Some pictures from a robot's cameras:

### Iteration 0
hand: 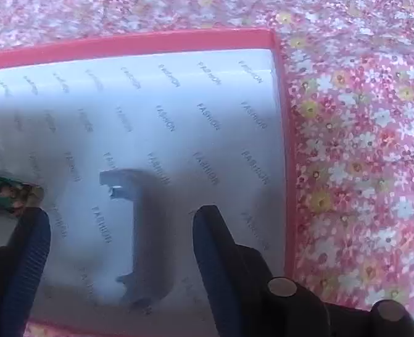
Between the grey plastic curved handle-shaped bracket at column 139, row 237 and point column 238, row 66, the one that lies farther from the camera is point column 238, row 66.

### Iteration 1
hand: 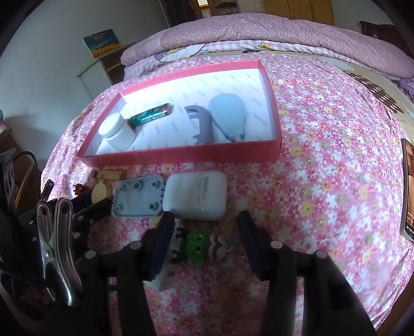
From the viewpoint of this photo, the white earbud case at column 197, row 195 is 123 mm away.

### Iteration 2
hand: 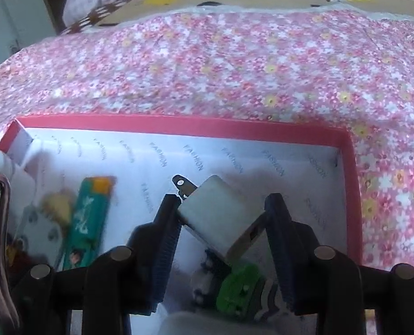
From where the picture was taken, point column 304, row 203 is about 156 mm away.

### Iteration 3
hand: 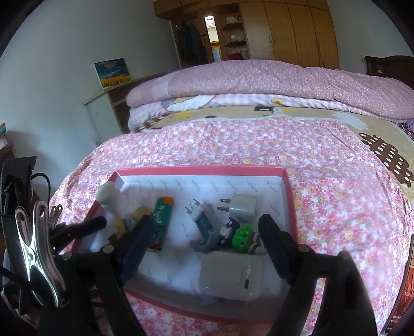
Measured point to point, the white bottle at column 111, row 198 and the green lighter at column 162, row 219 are 83 mm apart.
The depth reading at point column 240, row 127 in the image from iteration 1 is 155 mm.
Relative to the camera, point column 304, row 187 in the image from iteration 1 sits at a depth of 121 mm.
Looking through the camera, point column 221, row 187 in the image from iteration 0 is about 201 mm away.
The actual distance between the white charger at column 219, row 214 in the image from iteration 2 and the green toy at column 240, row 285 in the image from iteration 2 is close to 36 mm.
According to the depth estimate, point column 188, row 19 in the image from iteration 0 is 322 mm from the camera.
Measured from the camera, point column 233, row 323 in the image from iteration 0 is 81 mm away.
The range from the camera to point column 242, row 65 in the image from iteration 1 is 205 mm.
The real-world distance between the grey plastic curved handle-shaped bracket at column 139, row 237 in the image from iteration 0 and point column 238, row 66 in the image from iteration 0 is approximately 124 mm.
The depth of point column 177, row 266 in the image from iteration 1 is 110 mm.
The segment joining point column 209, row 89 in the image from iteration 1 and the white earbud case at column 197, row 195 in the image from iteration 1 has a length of 183 mm.
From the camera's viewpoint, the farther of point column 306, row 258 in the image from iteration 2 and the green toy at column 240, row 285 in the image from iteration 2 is the green toy at column 240, row 285 in the image from iteration 2.
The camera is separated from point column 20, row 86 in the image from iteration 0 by 261 mm.
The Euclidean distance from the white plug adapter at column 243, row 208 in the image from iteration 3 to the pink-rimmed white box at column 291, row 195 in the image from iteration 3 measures 55 mm.
